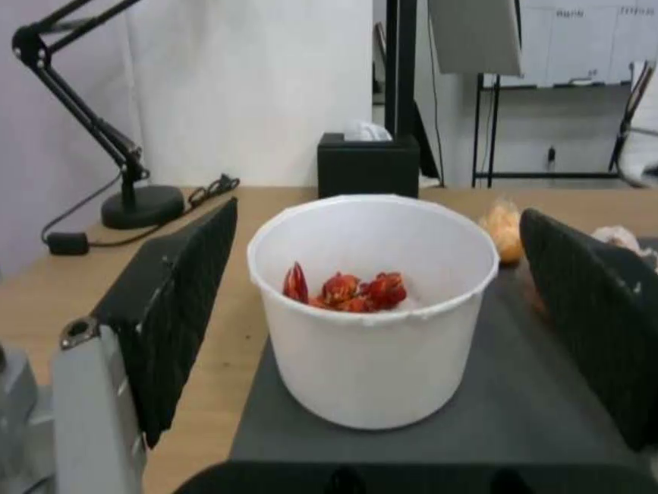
Across, is the bowl bigger than 10 centimeters?
1: No 2: Yes
=> 2
